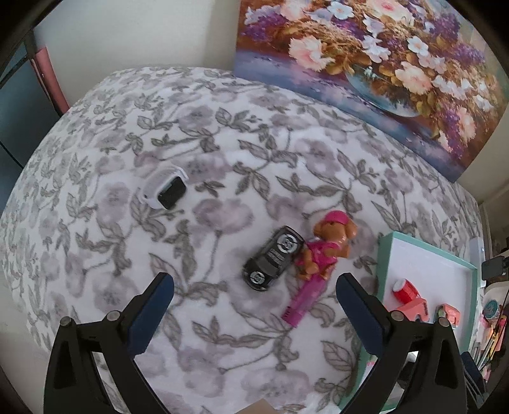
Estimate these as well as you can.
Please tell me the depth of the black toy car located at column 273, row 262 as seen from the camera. 17.9 cm.
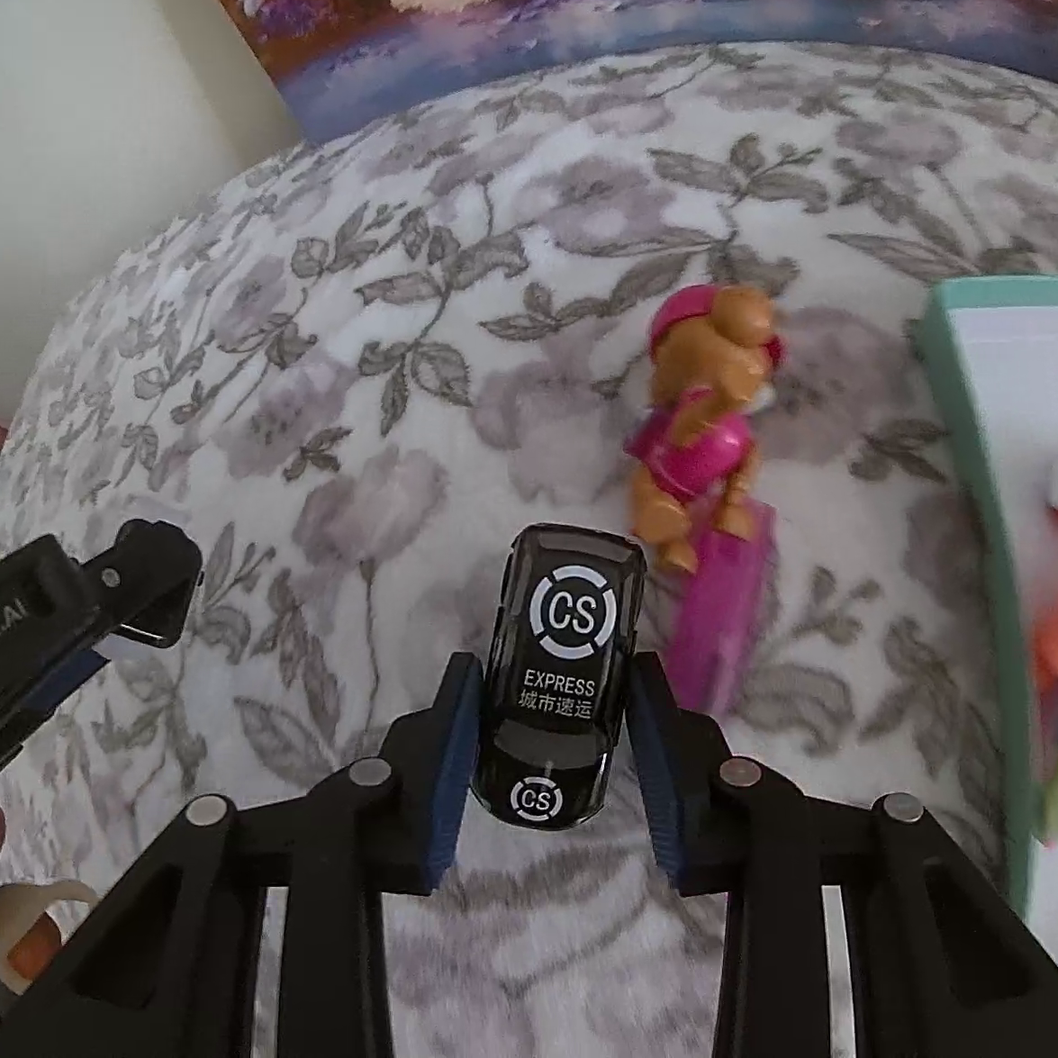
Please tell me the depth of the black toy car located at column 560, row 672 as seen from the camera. 10.3 cm.
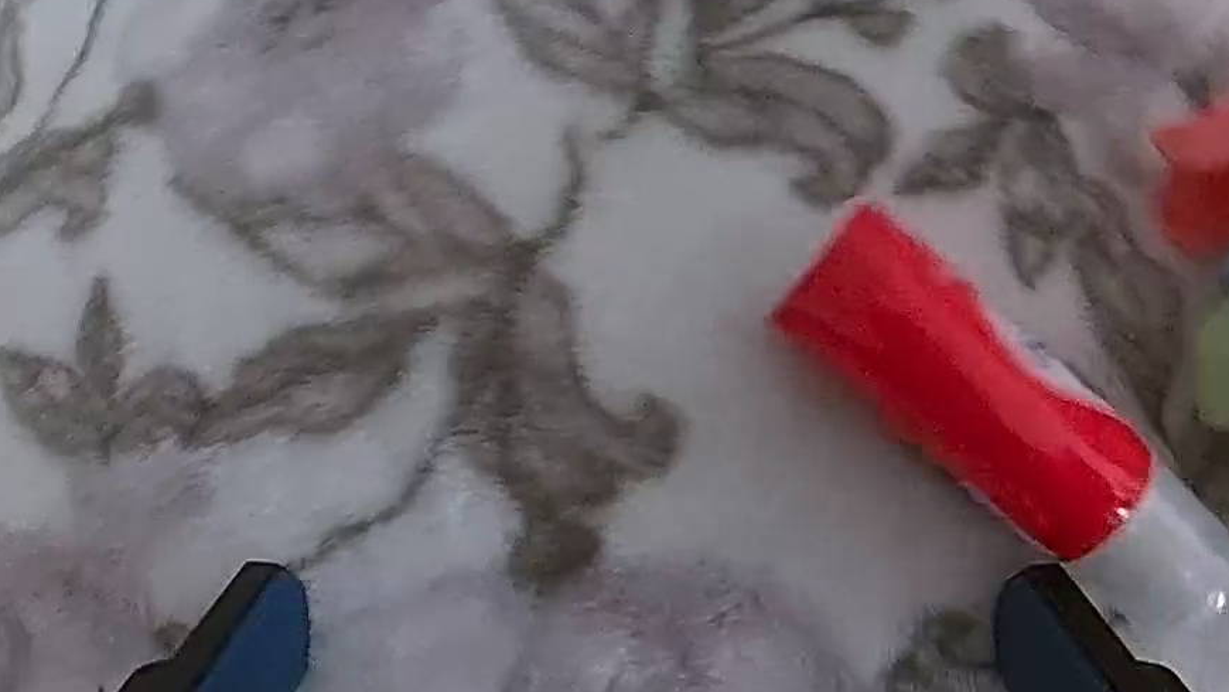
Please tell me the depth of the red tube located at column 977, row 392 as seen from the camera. 9.8 cm.
